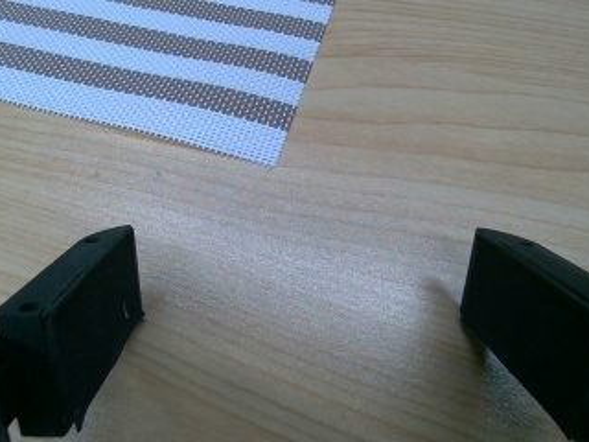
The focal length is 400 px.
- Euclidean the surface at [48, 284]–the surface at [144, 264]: 4.5 centimeters.
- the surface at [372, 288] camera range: 10.6 centimeters.
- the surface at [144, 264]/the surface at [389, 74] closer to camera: The surface at [144, 264].
